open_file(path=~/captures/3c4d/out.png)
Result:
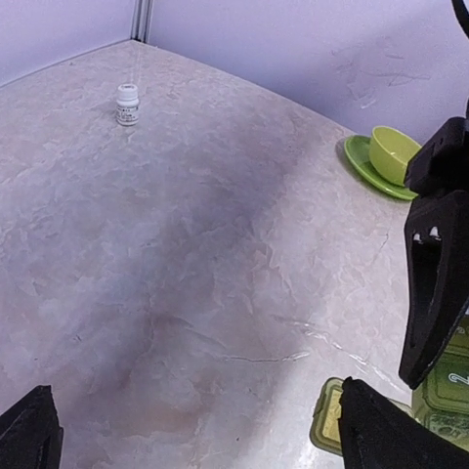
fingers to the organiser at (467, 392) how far 10.6 centimetres
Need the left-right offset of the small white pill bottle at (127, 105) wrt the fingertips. Left by 8.5 centimetres
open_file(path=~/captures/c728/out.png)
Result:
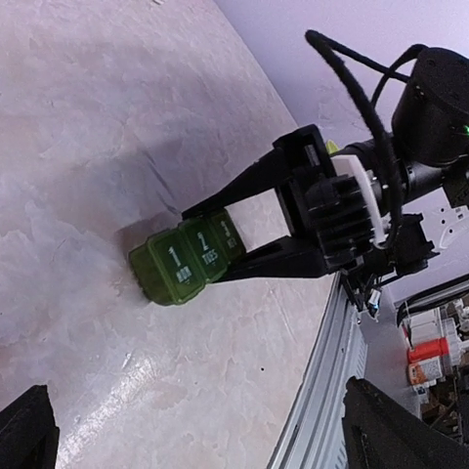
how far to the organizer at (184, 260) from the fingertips 11.0 centimetres
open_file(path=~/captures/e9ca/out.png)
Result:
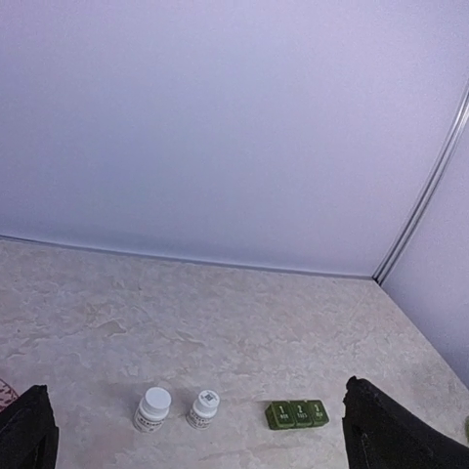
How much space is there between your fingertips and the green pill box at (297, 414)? 39.3 centimetres
